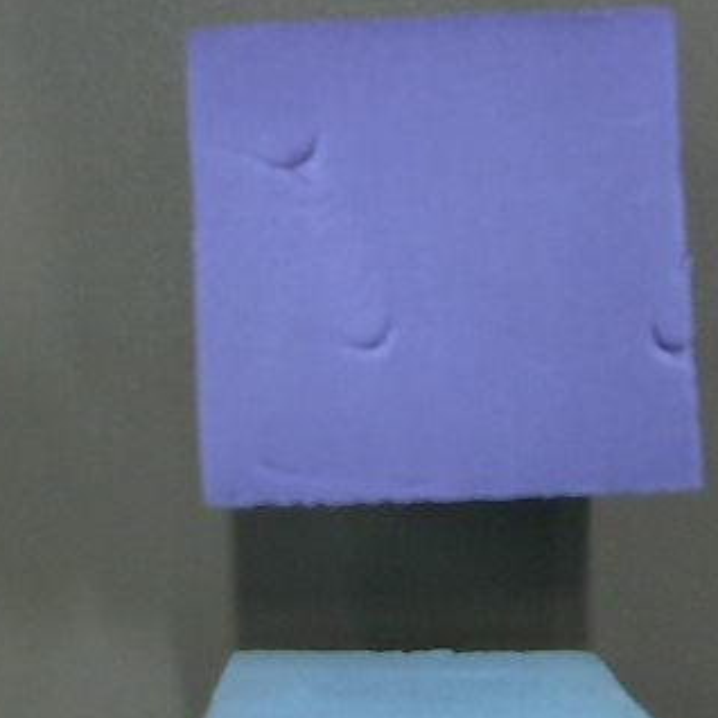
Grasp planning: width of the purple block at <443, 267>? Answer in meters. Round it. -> I'd say 0.06 m.
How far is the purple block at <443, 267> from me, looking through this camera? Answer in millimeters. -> 128 mm, roughly.
